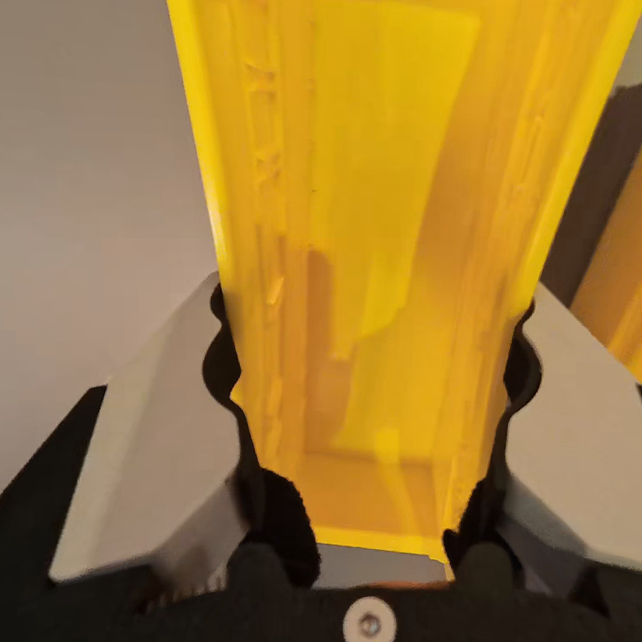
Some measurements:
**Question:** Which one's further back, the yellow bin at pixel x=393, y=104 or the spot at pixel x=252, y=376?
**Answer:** yellow bin at pixel x=393, y=104

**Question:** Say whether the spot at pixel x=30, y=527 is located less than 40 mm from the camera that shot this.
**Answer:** No

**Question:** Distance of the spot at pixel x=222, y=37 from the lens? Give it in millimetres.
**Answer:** 115

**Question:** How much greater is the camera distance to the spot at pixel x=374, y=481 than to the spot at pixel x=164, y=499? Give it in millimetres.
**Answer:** 195

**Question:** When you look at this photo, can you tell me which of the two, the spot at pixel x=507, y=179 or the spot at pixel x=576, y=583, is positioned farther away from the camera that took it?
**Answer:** spot at pixel x=507, y=179

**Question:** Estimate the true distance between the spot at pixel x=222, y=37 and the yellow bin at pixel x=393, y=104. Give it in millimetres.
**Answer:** 106

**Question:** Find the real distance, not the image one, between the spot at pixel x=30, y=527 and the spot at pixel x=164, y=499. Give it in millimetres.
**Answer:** 18

